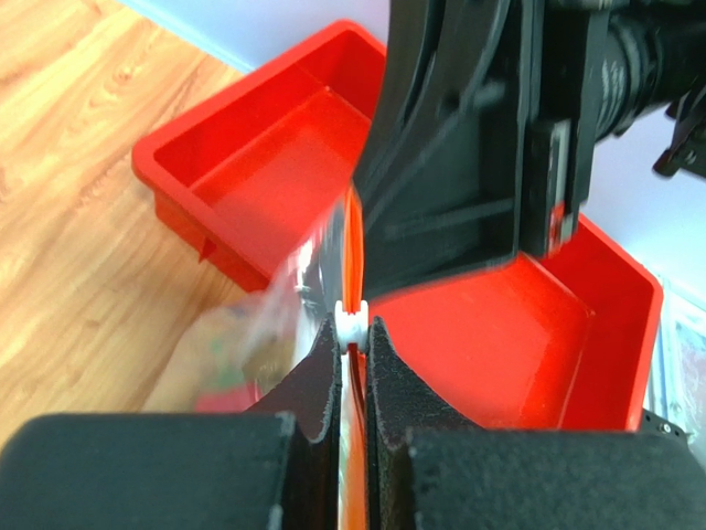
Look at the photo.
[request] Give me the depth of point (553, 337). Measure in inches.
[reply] Looks like 19.6 in.
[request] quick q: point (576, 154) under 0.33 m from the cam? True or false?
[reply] True.
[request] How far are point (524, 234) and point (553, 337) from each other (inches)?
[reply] I'd say 14.4 in.
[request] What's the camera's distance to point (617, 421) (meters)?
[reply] That's 0.395 m.
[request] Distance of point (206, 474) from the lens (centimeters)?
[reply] Point (206, 474) sits about 3.1 cm away.
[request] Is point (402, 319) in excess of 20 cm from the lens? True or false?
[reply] True.
